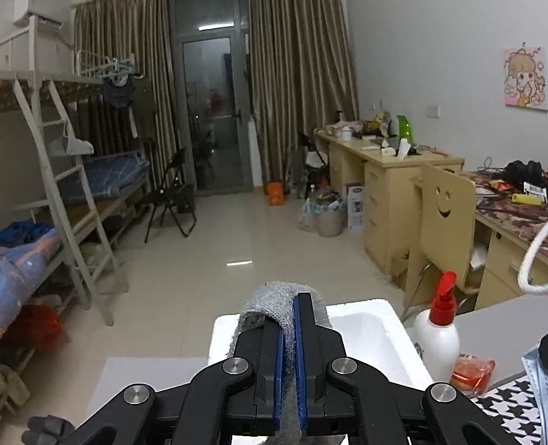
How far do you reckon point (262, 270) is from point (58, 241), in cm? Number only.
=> 134.0
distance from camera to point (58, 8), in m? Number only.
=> 2.468
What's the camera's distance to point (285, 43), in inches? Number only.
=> 127.5
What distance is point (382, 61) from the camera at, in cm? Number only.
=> 263.1
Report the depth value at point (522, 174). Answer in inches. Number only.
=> 40.0
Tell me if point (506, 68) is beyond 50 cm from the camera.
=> Yep.
